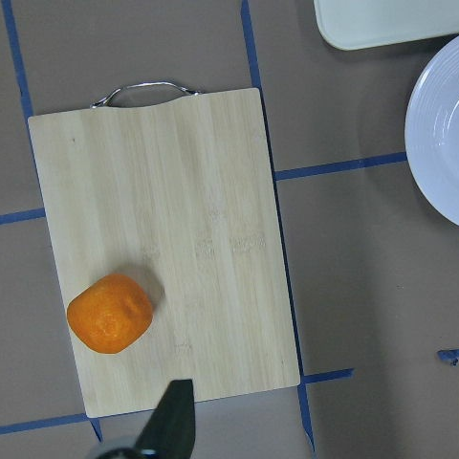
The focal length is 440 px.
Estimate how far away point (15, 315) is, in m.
0.488
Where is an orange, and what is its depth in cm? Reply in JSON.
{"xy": [109, 316], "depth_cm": 41.6}
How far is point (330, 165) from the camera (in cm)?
49.1
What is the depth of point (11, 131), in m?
0.465
